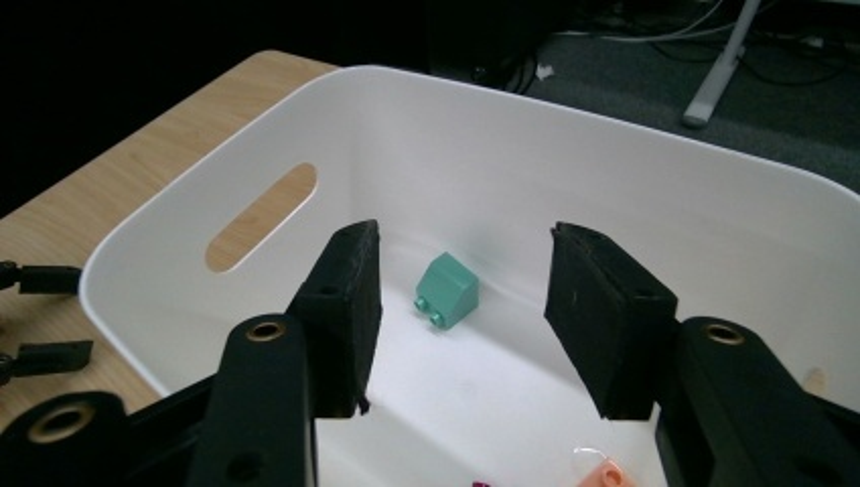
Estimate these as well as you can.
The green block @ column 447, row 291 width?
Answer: That'd be about 1.6 in.
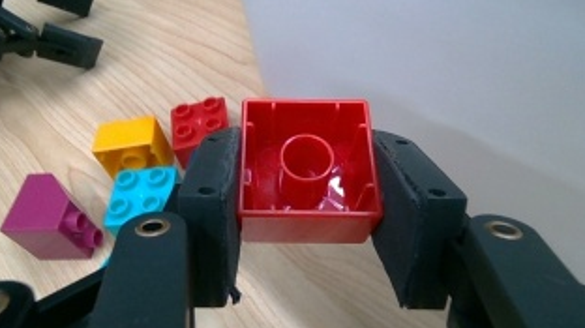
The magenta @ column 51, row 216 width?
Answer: That'd be about 1.7 in.
